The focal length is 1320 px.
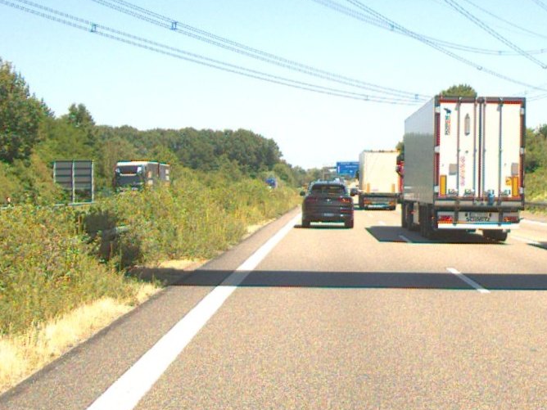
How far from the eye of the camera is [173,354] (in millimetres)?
12323

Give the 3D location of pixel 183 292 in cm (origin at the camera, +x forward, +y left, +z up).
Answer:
(1969, 133, -124)

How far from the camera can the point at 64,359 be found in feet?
40.1

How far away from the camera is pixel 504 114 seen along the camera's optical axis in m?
36.2

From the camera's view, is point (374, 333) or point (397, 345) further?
point (374, 333)

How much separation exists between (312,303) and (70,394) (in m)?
8.12

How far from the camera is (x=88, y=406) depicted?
9411mm

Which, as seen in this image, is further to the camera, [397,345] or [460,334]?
[460,334]

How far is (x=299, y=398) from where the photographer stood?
385 inches

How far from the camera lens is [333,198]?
4862 cm

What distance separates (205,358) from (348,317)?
4.06m

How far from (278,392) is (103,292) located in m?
8.02

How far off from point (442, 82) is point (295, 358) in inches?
985

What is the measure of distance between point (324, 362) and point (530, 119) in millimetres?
25316

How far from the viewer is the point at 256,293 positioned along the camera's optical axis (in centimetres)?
1963

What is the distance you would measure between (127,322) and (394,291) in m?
5.92

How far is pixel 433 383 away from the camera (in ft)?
34.6

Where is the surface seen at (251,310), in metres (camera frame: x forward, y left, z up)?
(16.65, 0.26, -1.26)

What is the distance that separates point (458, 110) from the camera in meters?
36.3

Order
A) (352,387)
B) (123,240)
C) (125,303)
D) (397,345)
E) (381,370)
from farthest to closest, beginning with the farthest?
(123,240) > (125,303) > (397,345) > (381,370) > (352,387)

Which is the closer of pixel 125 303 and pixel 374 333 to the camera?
pixel 374 333

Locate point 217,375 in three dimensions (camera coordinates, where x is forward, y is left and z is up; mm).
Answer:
(10951, 456, -1335)

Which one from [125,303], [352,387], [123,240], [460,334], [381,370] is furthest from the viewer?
[123,240]
